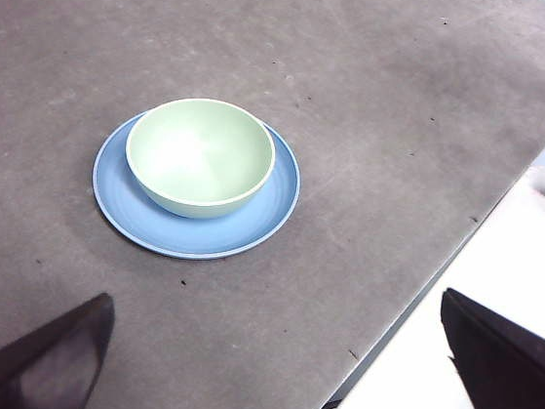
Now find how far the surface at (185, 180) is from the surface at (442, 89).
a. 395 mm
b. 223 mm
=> a
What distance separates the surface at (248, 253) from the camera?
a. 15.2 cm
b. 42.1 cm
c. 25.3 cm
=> b
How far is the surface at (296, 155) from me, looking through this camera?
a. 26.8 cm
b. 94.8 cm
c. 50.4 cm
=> c
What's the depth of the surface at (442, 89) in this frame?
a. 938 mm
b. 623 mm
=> b
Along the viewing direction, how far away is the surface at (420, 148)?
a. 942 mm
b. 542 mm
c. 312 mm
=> b
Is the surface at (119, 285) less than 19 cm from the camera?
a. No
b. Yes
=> a
